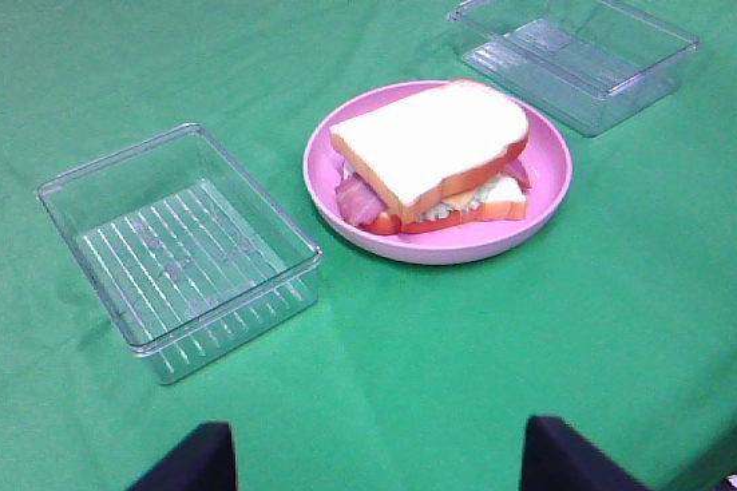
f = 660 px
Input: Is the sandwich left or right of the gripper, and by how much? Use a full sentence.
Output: The lateral offset of the sandwich from the gripper fingertips is 4.8 cm to the right.
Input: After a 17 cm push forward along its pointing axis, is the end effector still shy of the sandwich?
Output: yep
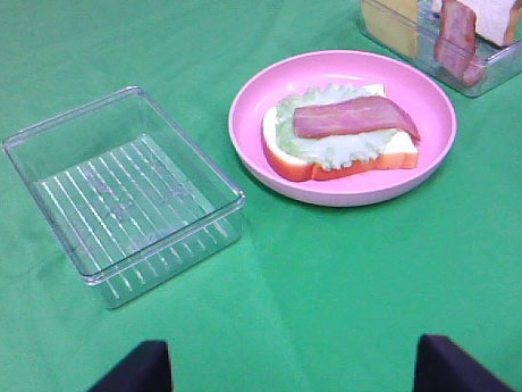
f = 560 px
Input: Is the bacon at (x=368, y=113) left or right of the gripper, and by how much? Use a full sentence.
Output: The lateral offset of the bacon at (x=368, y=113) from the gripper fingertips is 7.9 cm to the right.
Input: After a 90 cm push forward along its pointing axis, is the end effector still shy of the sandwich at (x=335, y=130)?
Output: nope
